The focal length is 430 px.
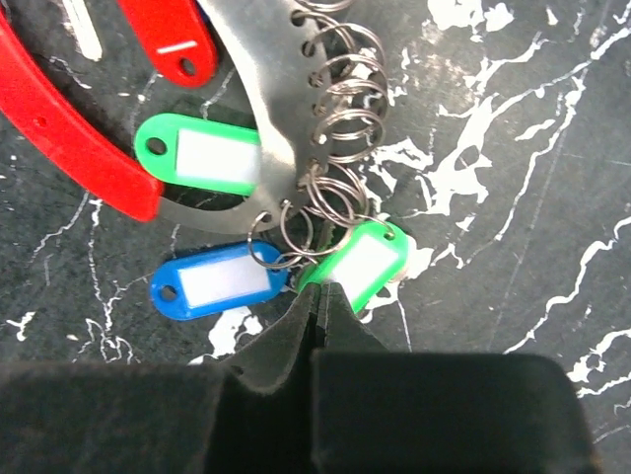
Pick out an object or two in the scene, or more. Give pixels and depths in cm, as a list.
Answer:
- blue tag (211,281): 15.2 cm

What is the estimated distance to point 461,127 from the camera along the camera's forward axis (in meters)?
0.13

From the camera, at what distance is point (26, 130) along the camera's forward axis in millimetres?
136

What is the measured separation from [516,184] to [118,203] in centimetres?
13.1

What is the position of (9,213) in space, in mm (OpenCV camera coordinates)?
(-108, -8, 158)

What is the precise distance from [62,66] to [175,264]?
0.231 ft

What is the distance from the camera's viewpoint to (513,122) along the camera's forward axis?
0.431 feet

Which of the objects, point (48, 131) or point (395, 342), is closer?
point (48, 131)

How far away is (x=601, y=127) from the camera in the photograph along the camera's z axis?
12.9 centimetres

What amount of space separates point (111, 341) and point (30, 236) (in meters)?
0.05

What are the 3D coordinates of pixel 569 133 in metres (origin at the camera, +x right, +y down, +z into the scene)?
(0.081, -0.033, 0.131)

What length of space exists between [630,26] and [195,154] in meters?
0.13

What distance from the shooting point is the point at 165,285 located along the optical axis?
0.15 meters

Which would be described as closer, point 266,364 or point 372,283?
point 266,364

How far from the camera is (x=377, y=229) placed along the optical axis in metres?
0.14

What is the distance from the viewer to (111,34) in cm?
13.2

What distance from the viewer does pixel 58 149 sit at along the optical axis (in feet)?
0.45

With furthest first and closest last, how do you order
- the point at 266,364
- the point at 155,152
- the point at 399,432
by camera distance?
the point at 155,152 → the point at 266,364 → the point at 399,432
